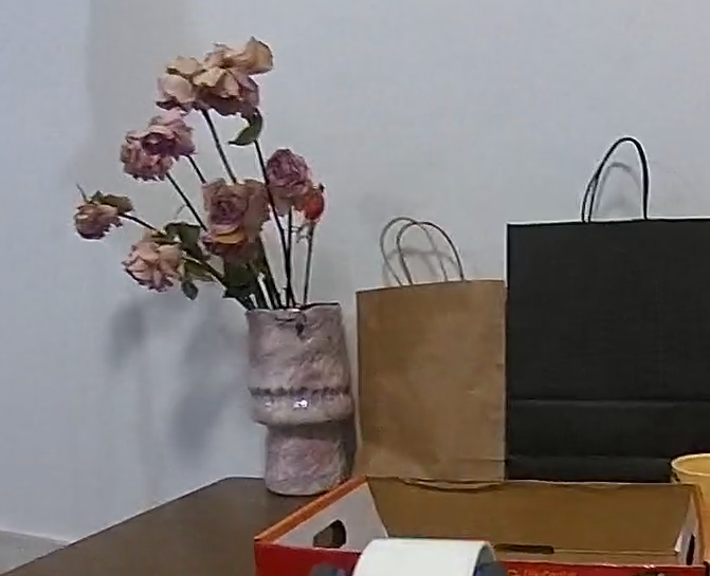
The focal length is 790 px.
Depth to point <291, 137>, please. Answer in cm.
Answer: 111.0
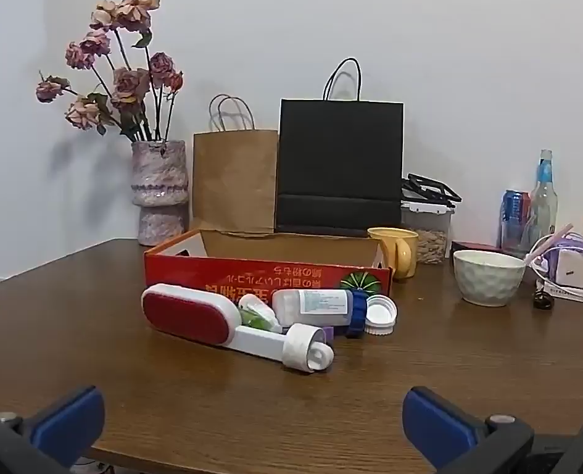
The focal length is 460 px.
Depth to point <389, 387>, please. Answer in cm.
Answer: 40.8
